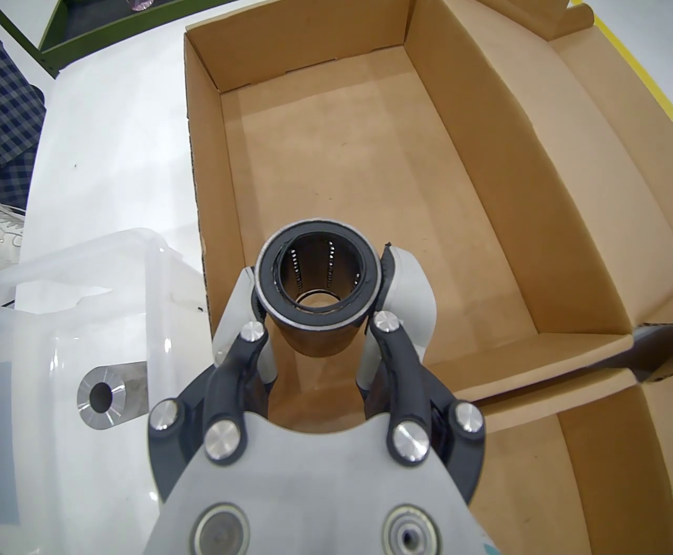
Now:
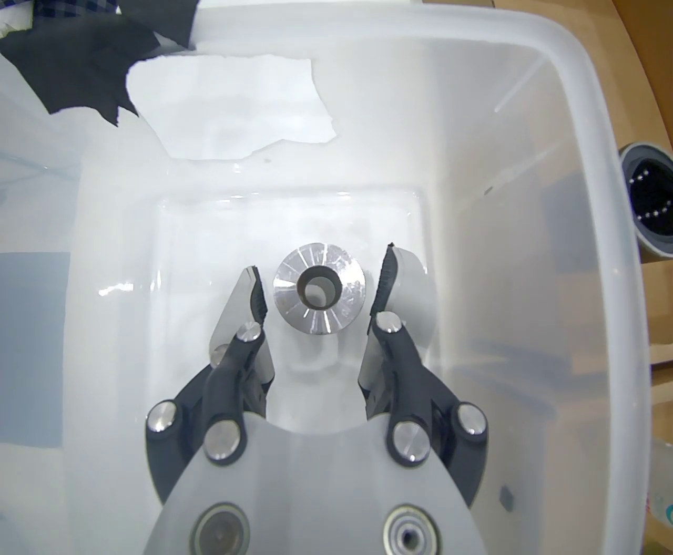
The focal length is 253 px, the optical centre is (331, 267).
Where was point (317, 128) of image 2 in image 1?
[92, 289]
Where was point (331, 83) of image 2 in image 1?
[64, 278]
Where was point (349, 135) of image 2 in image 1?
[117, 285]
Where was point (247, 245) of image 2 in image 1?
[107, 356]
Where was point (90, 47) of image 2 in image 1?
out of view
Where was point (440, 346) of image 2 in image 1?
hidden
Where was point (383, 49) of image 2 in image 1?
[64, 266]
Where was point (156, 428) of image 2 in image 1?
on the gripper
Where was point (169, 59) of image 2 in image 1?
out of view
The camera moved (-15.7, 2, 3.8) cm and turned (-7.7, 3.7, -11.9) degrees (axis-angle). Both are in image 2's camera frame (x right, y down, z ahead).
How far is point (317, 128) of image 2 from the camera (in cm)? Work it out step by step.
Match in image 1: (92, 289)
Lens distortion: too large to triangulate
Estimated depth ≈ 10.6 cm
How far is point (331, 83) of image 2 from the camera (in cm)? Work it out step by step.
Match in image 1: (64, 278)
Lens distortion: too large to triangulate
Estimated depth ≈ 8.4 cm
